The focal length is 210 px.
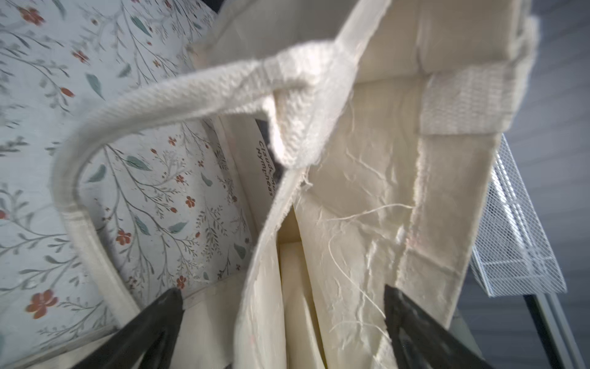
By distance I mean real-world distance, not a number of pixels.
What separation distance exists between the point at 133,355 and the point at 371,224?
0.145m

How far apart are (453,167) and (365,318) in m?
0.132

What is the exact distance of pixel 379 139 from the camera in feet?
0.435

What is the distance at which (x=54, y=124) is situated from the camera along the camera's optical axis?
0.712 ft

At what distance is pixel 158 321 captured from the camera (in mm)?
71

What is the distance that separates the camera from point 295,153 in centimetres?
7.6

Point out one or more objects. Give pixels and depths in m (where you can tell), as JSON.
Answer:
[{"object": "handle", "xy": [128, 118]}, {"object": "bag", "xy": [367, 192], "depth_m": 0.149}]

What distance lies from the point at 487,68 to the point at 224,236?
358mm

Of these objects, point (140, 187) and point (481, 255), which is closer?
point (140, 187)

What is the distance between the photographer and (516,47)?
0.235 feet

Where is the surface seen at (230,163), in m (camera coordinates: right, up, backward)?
(-0.114, 0.034, -0.423)

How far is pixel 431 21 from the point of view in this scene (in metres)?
0.084

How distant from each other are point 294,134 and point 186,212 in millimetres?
290

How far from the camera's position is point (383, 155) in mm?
134

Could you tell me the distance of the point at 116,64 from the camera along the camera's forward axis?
29.1 centimetres

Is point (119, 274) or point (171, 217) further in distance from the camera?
point (171, 217)

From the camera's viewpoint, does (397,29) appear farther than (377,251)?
No

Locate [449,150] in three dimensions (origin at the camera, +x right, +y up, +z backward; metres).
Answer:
(0.083, 0.014, -0.105)
